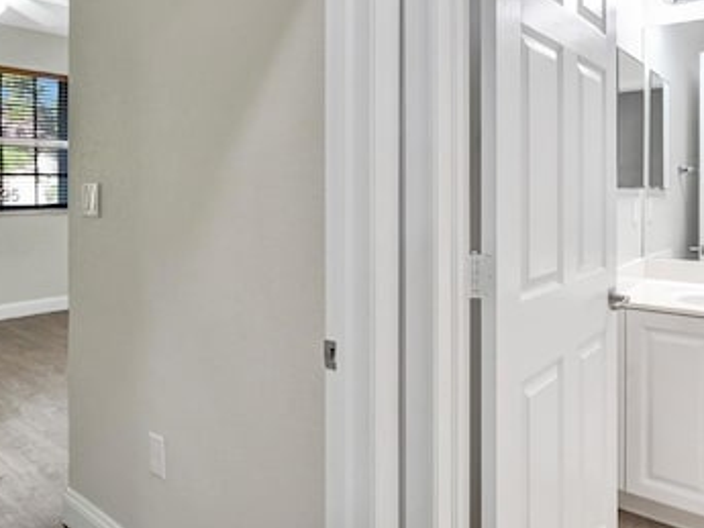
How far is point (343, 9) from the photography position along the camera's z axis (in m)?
1.07

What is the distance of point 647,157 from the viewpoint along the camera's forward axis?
2.50 metres

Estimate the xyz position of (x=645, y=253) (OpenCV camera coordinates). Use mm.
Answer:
(1330, -47, 2600)

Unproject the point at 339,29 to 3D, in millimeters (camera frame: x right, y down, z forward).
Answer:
(-22, -441, 1086)

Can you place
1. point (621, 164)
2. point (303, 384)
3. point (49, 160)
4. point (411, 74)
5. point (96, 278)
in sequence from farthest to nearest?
point (49, 160) > point (621, 164) > point (96, 278) > point (303, 384) > point (411, 74)

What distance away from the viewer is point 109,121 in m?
1.94

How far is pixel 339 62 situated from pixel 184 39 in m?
0.69

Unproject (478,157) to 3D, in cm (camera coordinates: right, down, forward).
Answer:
(26, -22, 119)

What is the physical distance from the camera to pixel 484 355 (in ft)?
3.92

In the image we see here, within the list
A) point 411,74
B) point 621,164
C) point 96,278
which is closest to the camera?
point 411,74

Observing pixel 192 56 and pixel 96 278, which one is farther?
pixel 96 278

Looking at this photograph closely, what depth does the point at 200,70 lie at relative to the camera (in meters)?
1.55

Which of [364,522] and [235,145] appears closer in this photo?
[364,522]

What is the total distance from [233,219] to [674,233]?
2.01 meters

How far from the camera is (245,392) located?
151 cm

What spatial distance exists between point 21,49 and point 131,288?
15.1 ft

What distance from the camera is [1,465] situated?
288cm

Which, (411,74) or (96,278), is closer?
(411,74)

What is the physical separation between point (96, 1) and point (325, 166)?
1.27 metres

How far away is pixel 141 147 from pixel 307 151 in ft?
2.49

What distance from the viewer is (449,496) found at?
3.84ft

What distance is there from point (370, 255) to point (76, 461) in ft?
5.46

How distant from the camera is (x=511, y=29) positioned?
1.13 meters
